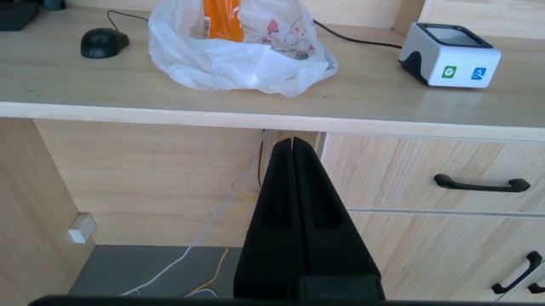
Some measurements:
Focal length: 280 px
- Where in the image do you see any bag, and how far from the camera (in centimetres)?
- (243, 51), 25.5 centimeters
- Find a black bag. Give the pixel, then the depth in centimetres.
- I don't see a black bag.
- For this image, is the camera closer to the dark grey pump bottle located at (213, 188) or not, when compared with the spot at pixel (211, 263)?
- I don't see any dark grey pump bottle in this image.
